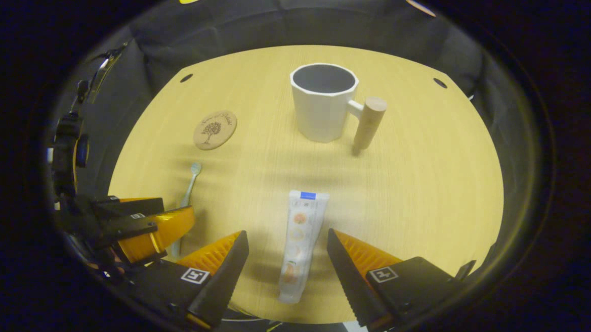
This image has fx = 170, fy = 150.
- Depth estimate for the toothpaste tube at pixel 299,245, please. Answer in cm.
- around 16.7 cm
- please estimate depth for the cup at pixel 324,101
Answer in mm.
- around 157 mm
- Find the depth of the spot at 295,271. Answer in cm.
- around 15.3 cm
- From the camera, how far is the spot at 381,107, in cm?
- around 12.7 cm
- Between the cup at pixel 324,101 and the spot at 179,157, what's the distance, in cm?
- around 27.5 cm
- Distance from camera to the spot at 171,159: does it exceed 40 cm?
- no
